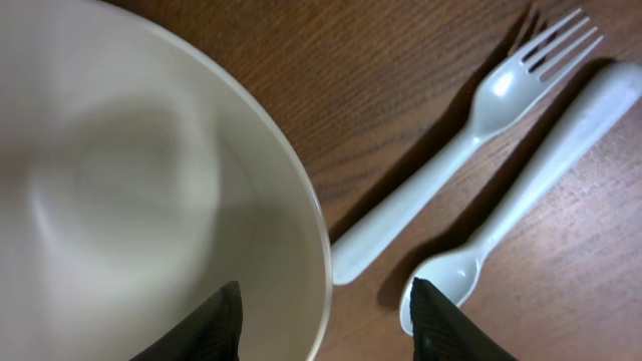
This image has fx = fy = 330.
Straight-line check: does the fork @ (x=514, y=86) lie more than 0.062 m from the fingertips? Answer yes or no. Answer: yes
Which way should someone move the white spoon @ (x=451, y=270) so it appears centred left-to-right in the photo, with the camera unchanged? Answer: left
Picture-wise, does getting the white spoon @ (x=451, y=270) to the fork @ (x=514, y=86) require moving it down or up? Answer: up
